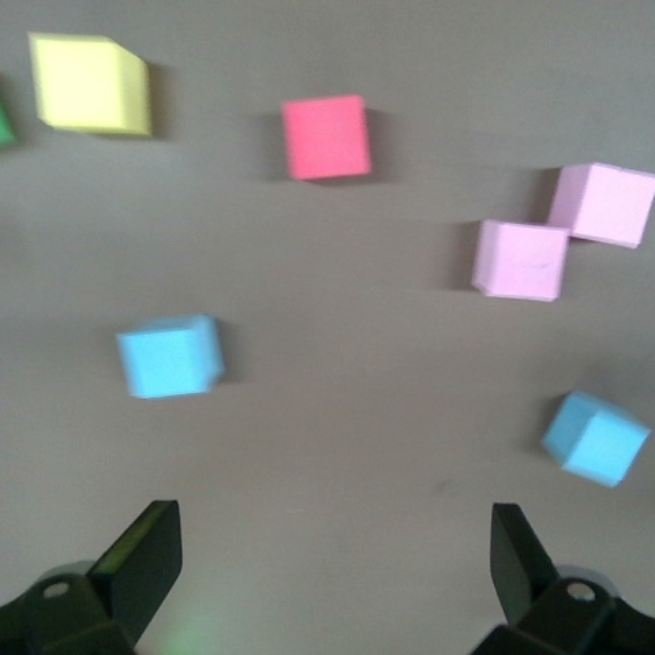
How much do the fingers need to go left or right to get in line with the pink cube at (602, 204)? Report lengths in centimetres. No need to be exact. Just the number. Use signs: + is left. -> -21
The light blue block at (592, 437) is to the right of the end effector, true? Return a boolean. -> true
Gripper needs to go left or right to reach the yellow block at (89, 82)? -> left
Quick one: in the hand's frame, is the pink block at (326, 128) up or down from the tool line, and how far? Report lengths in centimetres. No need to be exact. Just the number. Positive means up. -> 20
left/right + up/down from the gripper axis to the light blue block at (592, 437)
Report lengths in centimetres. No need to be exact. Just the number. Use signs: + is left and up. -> -22, -6
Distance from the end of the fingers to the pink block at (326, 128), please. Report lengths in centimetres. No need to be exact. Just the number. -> 34
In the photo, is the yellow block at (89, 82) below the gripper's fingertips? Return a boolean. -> false
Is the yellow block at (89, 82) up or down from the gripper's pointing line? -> up
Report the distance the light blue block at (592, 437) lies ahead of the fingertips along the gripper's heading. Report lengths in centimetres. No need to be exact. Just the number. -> 32
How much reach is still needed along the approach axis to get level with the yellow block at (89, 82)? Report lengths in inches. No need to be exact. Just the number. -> 10
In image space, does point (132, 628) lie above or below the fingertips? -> below
